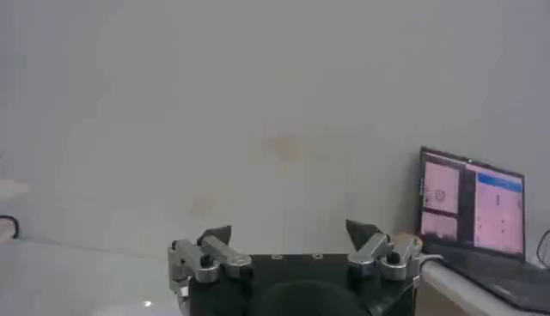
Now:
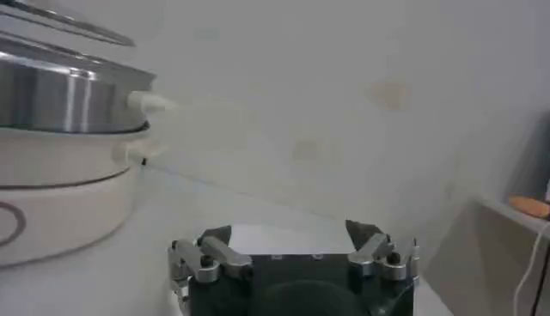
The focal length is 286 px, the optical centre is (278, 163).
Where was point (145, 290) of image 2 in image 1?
out of view
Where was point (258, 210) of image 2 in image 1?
[152, 276]
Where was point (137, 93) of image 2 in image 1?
out of view
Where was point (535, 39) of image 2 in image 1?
[397, 96]
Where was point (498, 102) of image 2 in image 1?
[376, 149]
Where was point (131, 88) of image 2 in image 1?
out of view
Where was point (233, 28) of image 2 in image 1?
[118, 88]
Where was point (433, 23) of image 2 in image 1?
[313, 82]
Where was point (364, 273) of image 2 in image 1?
on the gripper
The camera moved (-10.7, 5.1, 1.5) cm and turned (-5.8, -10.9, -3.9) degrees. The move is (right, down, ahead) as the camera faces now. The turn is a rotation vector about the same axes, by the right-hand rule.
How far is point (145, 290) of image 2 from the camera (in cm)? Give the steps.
Same point in image 1: out of view, so can't triangulate
Estimated depth ≈ 32.3 cm
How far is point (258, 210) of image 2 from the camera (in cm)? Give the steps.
Same point in image 1: (152, 276)
Lens distortion: small
Without the rotation = (152, 276) rotated by (5.8, 10.9, 3.9) degrees = (210, 232)
Disparity in x = 210 − 258 = -48 px
Pixels from centre = 210 − 278 = -68 px
Depth = (focal length × move right − pixels from centre × move ahead) / disparity = (286 × (-10.7) − (-68) × 1.5) / (-48) = (-3060.2 − (-102)) / (-48) = -2958.2 / (-48) = 61.6 cm
